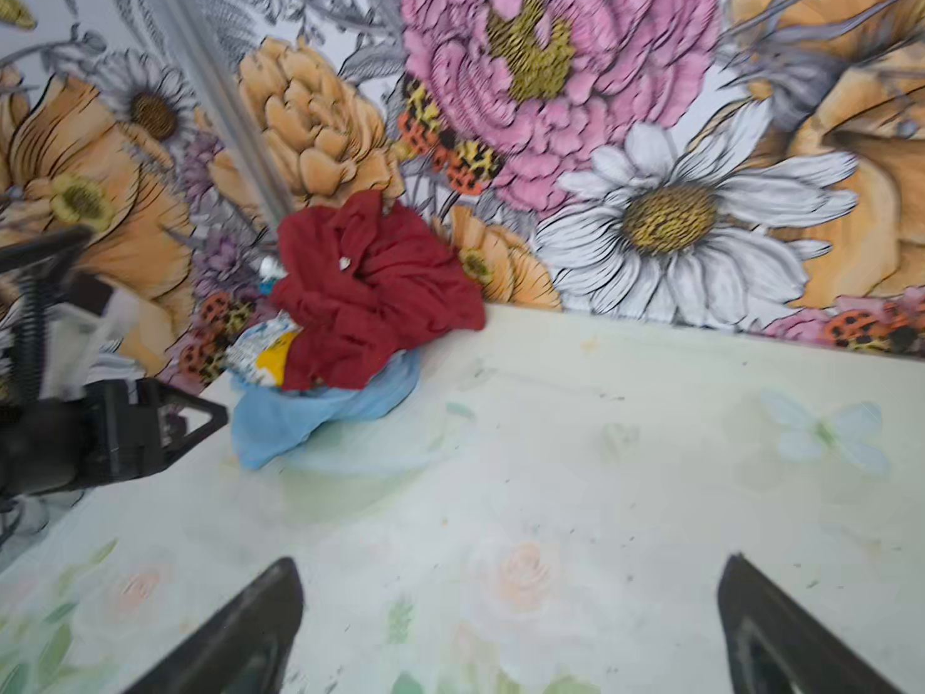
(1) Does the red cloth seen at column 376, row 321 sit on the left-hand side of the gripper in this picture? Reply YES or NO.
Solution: YES
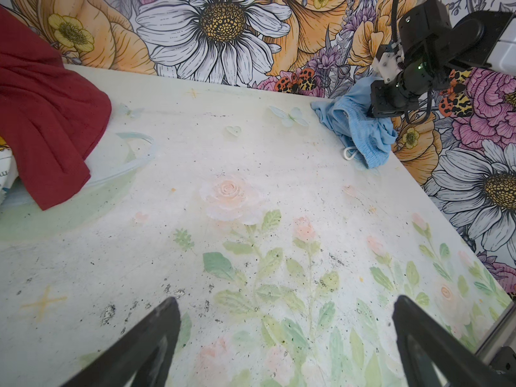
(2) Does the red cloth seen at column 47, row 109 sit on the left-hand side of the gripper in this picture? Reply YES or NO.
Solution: YES
